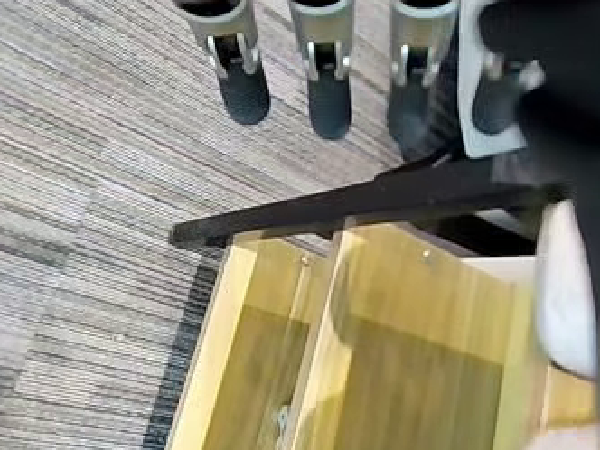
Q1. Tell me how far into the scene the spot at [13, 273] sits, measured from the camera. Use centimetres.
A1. 56.0

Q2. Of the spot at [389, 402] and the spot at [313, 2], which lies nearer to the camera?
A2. spot at [313, 2]

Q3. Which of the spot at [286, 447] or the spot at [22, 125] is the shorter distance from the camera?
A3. spot at [286, 447]

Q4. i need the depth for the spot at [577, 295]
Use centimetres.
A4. 20.9

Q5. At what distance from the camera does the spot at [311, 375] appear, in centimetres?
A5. 38.2

